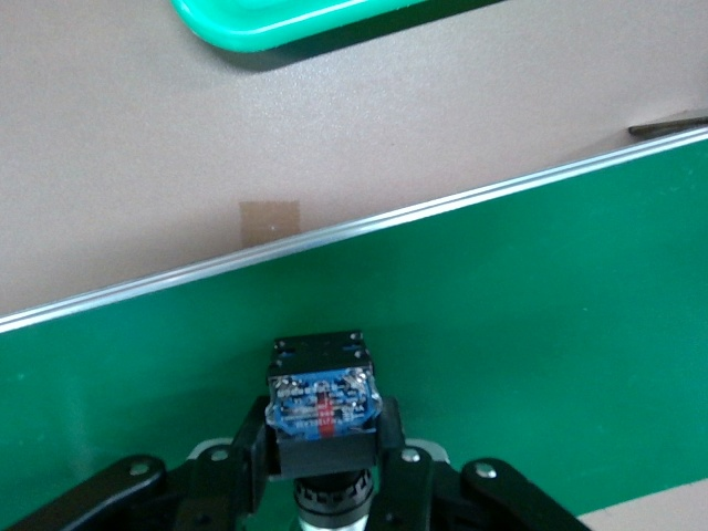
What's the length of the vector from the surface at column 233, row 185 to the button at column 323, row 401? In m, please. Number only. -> 0.122
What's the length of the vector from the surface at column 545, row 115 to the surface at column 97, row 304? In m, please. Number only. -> 0.216
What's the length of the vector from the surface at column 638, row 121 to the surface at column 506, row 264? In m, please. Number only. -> 0.133
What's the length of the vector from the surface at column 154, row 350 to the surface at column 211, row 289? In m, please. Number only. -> 0.031
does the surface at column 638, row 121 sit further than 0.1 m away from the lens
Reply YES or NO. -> YES.
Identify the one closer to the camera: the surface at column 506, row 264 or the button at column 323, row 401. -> button at column 323, row 401
